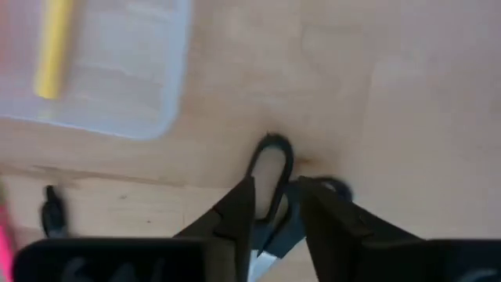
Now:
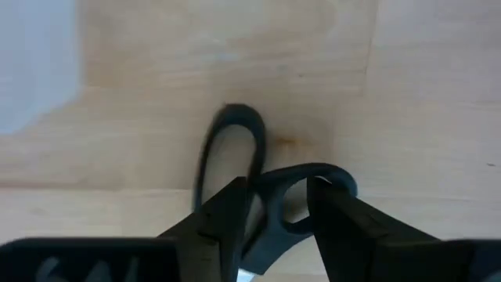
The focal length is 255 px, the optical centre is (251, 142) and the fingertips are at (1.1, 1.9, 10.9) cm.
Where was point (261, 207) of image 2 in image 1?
[287, 204]
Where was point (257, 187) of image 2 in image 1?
[284, 190]
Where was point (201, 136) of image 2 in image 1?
[249, 153]
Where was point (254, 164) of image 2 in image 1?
[283, 174]
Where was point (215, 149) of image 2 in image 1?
[258, 162]
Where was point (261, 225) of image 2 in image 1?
[284, 219]
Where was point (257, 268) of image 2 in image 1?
[279, 252]
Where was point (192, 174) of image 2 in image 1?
[240, 178]
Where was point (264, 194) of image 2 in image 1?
[291, 194]
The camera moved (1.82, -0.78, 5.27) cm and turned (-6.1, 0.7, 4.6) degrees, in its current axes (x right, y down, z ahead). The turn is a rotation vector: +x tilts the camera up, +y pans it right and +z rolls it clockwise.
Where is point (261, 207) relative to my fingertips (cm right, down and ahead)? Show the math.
Match in image 1: (287, 204)
Lens distortion: small
With the camera's turn undone = (287, 204) rotated by (6.1, -0.7, -4.6) degrees = (287, 173)
Shift in y = 173 - 207 = -34 px
Pixels from centre = 173 - 142 = 31 px
Depth = (focal length * move down - pixels from centre * move ahead) / shift = (255 * (-0.78) - 31 * 5.27) / (-34) = (-198.9 - 163.37) / (-34) = -362.27 / (-34) = 10.7 cm
Right of the camera = (x - centre x) * depth / focal length = (261 - 251) * 10.7 / 255 = 0.4 cm
Down from the camera = (y - centre y) * depth / focal length = (207 - 142) * 10.7 / 255 = 2.7 cm
Offset = (right, down, depth) - fingertips = (0.4, 2.7, 10.7) - (1.1, 1.9, 10.9) = (-0.7, 0.8, -0.2) cm
Between the fingers? yes
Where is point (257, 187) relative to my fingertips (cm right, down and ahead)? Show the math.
Match in image 1: (284, 190)
Lens distortion: small
With the camera's turn undone = (284, 190) rotated by (6.1, -0.7, -4.6) degrees = (283, 160)
Shift in y = 160 - 187 = -27 px
Pixels from centre = 160 - 142 = 18 px
Depth = (focal length * move down - pixels from centre * move ahead) / shift = (255 * (-0.78) - 18 * 5.27) / (-27) = (-198.9 - 94.86) / (-27) = -293.76 / (-27) = 10.9 cm
Right of the camera = (x - centre x) * depth / focal length = (257 - 251) * 10.9 / 255 = 0.3 cm
Down from the camera = (y - centre y) * depth / focal length = (187 - 142) * 10.9 / 255 = 1.9 cm
Offset = (right, down, depth) - fingertips = (0.3, 1.9, 10.9) - (1.1, 1.9, 10.9) = (-0.8, 0.0, 0.0) cm
Between the fingers? yes
